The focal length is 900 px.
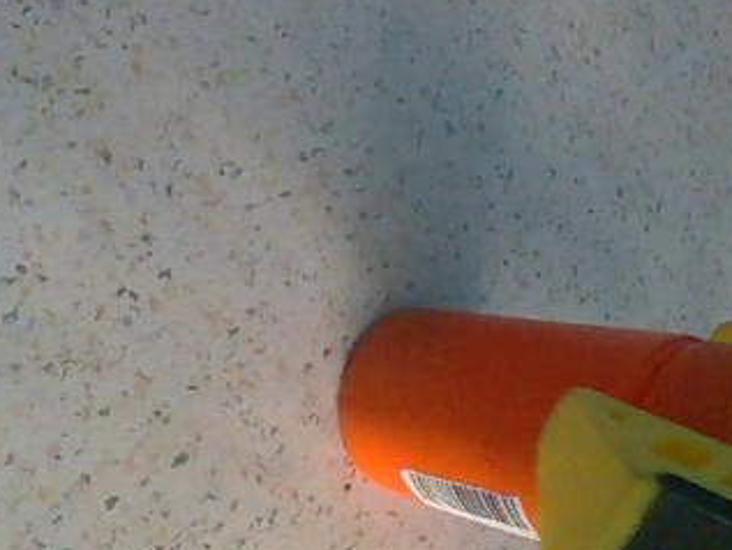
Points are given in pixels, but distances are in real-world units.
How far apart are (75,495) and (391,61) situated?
0.465 ft

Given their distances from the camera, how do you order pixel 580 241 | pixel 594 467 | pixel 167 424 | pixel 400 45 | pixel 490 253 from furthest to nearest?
pixel 580 241
pixel 490 253
pixel 400 45
pixel 167 424
pixel 594 467

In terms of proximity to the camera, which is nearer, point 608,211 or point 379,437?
point 379,437

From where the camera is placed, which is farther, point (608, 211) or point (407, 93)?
point (608, 211)

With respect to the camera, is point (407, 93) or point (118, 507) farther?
point (407, 93)

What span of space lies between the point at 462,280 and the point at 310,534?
88 millimetres

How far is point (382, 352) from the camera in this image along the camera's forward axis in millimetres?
240

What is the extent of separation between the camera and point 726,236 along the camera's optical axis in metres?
0.38

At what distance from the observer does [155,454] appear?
0.21 m

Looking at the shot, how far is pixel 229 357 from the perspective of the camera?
22.3cm

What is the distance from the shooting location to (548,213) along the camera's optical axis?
30.4 centimetres

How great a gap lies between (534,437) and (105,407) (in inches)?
3.75

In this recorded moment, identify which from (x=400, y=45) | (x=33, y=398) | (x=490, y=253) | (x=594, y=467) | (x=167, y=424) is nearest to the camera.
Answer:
(x=594, y=467)

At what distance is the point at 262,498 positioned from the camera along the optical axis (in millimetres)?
232

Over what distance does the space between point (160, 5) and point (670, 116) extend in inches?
8.73

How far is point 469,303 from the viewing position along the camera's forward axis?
28.0cm

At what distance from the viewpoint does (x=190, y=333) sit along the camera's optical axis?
0.22 metres

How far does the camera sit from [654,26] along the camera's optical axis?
0.34 metres

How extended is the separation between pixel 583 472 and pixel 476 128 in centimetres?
14.4

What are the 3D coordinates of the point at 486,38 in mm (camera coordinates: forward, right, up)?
(279, 38, 74)

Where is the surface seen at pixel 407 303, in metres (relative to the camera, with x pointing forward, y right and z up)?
(0.262, 0.012, -0.008)

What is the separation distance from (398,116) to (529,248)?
0.07m

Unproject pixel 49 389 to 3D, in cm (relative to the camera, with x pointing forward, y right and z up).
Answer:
(19.4, -6.8, -2.5)
